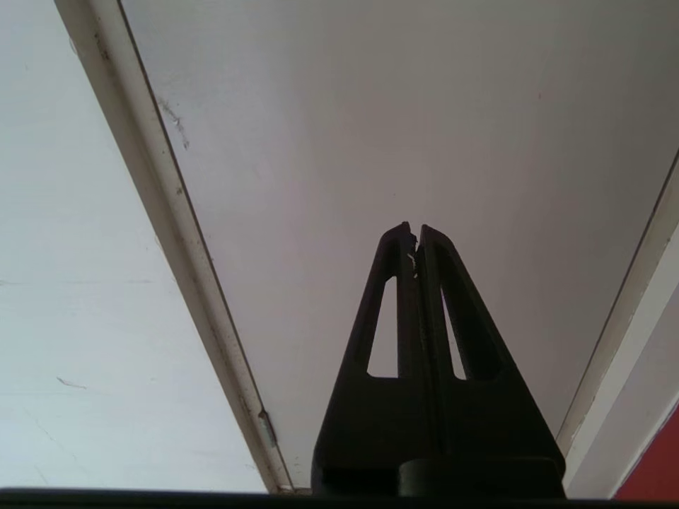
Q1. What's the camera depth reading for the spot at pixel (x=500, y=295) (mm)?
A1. 568 millimeters

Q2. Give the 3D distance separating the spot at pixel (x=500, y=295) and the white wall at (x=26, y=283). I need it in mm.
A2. 579 millimeters

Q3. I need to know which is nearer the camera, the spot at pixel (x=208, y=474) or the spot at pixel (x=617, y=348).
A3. The spot at pixel (x=617, y=348)

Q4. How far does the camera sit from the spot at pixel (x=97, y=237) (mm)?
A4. 521 millimeters

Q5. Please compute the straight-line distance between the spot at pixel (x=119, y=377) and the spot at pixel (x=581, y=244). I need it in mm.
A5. 659 millimeters

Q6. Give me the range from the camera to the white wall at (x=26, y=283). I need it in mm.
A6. 579 millimeters

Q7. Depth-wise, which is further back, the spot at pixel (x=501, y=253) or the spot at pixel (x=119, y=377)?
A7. The spot at pixel (x=119, y=377)

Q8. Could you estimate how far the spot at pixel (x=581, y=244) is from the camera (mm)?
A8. 507 millimeters

